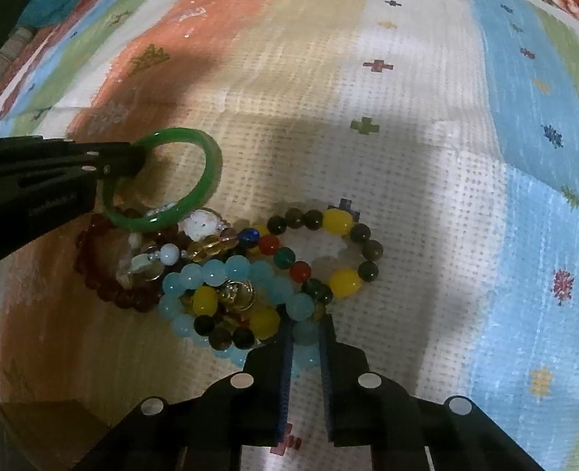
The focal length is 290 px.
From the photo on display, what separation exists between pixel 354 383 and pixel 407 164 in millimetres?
113

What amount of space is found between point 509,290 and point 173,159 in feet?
0.660

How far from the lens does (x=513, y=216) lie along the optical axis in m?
0.124

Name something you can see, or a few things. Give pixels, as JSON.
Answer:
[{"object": "green bangle", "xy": [212, 168]}, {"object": "dark red bead bracelet", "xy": [98, 272]}, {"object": "light blue bead bracelet", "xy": [216, 272]}, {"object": "yellow-and-dark bead bracelet", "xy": [339, 221]}, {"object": "brown box", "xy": [45, 434]}]

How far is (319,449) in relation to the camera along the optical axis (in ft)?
0.353

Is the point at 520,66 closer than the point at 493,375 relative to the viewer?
No

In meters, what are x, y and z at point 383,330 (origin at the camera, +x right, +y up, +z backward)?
(0.042, -0.042, -0.120)

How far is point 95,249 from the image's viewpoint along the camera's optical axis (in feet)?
0.489

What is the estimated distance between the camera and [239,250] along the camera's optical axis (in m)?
0.134

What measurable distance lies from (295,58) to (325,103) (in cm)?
5.2

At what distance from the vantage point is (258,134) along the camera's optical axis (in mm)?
160

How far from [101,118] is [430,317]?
260 millimetres

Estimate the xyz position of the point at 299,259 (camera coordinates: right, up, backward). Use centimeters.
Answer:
(0.5, -1.1, -13.6)

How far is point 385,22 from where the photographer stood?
7.26 inches

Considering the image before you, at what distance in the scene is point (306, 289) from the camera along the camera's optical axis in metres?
0.125

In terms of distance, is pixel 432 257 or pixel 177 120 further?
pixel 177 120

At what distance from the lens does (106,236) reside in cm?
15.1
